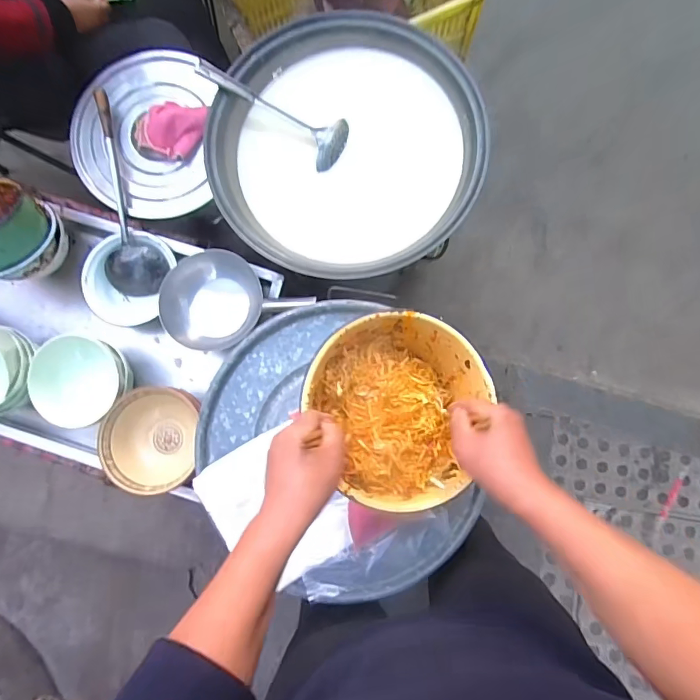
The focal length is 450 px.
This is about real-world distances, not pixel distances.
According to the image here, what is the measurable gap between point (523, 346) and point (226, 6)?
3.854 feet

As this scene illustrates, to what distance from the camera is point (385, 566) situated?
2.089ft

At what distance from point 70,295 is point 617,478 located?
149.0cm

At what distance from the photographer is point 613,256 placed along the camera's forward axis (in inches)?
54.22

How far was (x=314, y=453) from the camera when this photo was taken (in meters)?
0.434

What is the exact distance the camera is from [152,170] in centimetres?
97.6

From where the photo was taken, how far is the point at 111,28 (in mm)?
928

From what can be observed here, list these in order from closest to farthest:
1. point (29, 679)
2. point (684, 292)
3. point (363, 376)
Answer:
point (363, 376) < point (29, 679) < point (684, 292)

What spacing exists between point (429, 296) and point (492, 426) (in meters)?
0.906

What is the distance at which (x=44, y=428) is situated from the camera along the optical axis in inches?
35.76

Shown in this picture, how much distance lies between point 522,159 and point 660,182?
0.391 metres

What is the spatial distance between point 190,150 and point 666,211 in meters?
1.318

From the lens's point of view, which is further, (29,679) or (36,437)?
(29,679)

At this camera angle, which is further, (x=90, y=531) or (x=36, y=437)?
(x=90, y=531)

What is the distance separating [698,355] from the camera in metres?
1.322

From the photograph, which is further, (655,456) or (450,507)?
(655,456)

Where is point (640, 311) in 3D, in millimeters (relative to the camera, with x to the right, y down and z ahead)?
(882, -115, 1365)

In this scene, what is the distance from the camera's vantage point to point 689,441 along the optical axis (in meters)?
1.297

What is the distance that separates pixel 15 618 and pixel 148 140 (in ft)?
4.239

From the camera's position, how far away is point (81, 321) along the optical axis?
1006 mm

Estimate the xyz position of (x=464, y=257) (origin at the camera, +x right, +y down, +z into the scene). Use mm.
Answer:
(339, -272, 1331)

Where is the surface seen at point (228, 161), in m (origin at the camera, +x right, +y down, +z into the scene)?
(-0.231, -0.359, 0.859)

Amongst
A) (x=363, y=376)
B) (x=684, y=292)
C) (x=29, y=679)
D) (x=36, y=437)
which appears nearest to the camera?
(x=363, y=376)
